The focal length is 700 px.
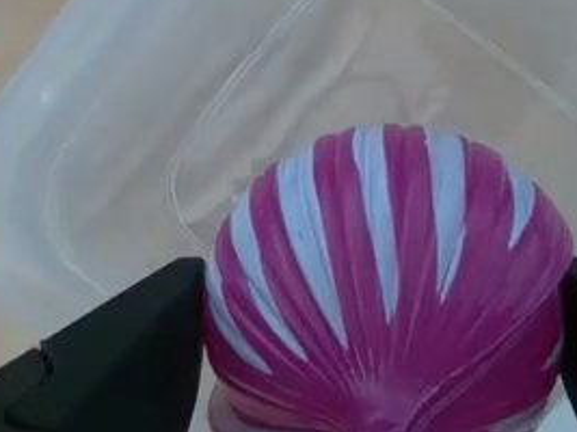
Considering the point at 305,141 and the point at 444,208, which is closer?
the point at 444,208

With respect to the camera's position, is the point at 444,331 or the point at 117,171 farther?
the point at 117,171

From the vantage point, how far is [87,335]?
7.9 centimetres

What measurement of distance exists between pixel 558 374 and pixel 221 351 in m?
0.047

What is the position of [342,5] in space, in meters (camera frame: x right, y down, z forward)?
(0.013, -0.051, 0.166)

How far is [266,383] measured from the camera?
0.092 metres

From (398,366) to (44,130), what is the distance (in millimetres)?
113

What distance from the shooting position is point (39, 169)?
0.167 meters

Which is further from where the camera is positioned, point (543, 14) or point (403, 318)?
point (543, 14)

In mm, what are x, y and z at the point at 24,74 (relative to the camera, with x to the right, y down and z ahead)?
(-62, -34, 166)

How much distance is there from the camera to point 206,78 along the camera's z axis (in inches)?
6.53

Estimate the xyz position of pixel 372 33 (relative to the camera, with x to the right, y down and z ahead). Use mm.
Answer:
(20, -44, 166)

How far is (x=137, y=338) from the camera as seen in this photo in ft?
0.257

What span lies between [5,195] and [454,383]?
0.393ft

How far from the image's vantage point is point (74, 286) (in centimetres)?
16.7

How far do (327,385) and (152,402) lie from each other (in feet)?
0.071

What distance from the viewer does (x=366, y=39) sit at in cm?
16.6

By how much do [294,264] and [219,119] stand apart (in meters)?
0.082

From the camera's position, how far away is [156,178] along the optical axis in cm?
16.6

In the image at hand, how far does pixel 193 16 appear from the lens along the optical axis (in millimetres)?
166

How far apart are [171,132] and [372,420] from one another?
97 mm
